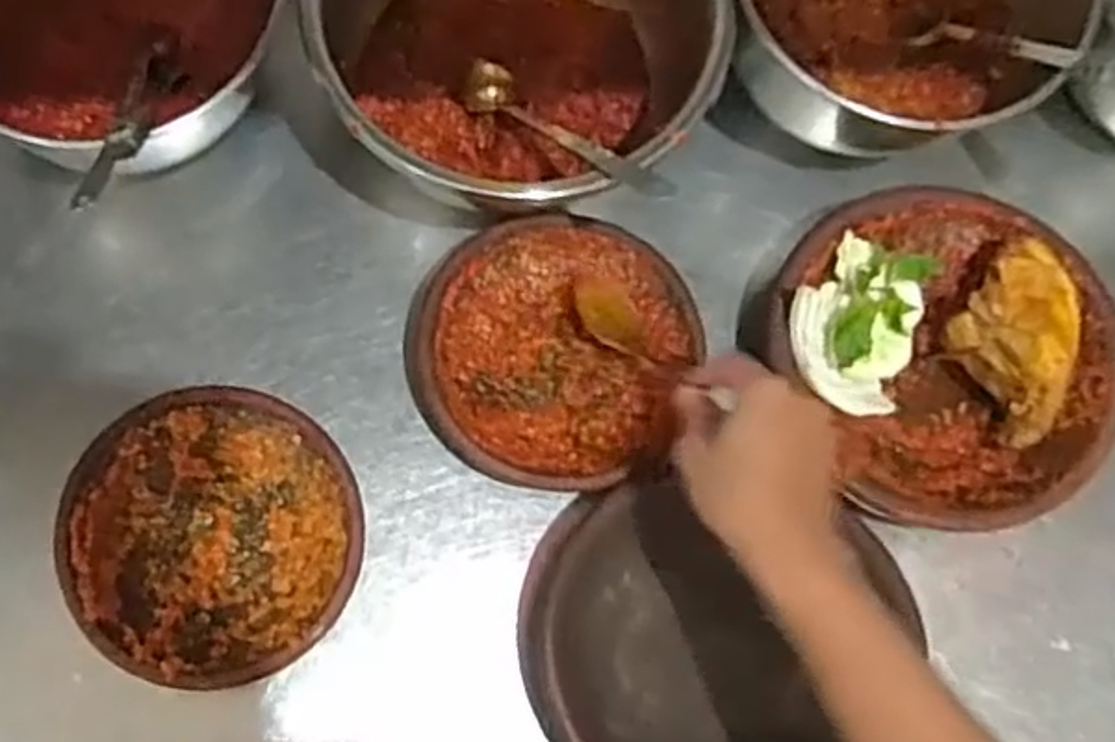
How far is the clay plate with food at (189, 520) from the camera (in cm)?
58.1
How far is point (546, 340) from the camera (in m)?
0.598
